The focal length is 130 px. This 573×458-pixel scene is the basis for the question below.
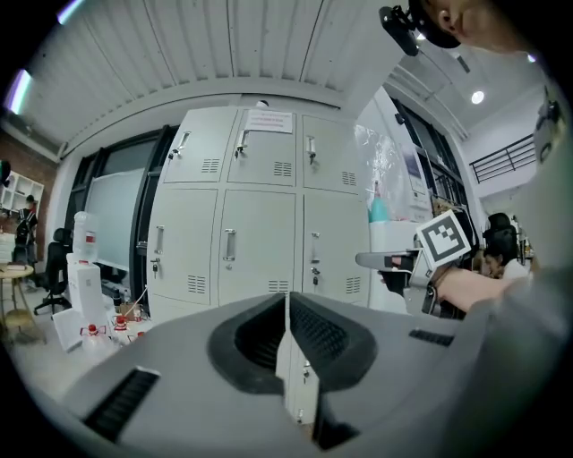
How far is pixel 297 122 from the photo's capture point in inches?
22.19

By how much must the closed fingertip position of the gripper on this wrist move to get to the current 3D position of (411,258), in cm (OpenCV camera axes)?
(18.8, -0.6, 5.8)

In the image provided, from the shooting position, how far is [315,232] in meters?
0.495

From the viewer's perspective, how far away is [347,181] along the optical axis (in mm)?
551

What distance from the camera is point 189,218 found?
0.437 m

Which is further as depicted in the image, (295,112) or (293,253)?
(295,112)

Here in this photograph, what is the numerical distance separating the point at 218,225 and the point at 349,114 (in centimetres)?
183.8

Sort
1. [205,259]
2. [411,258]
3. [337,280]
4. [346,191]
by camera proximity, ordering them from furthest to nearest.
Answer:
[346,191]
[337,280]
[205,259]
[411,258]

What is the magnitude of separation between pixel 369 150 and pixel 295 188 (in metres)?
0.615

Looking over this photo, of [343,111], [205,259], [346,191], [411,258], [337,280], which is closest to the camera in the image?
[411,258]

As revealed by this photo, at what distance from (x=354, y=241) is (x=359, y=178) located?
294 mm

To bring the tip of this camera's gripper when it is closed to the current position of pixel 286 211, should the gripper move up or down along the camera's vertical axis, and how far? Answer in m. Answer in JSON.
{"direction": "up", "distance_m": 0.114}

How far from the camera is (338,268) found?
1.596ft

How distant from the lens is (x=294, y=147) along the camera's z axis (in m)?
0.537

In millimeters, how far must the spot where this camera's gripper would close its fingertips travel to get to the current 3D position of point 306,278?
382

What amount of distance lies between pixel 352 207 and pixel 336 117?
4.351 ft

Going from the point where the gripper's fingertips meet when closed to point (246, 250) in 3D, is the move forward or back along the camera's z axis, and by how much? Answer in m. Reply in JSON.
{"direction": "forward", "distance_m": 0.342}

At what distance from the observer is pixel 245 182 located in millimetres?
486

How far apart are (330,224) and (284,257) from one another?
21.5cm

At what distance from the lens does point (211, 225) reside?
446 mm

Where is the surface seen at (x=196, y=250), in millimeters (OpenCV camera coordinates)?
(-325, 78, 426)

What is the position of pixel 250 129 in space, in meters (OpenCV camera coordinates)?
(-0.169, -0.447, 0.520)

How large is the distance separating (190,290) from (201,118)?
30.85 inches

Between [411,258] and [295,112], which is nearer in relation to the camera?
[411,258]

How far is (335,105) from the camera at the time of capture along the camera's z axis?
3.900 feet

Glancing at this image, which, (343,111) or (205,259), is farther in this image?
(343,111)

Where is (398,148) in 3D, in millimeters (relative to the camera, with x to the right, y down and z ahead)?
(1411, -1010, 1289)
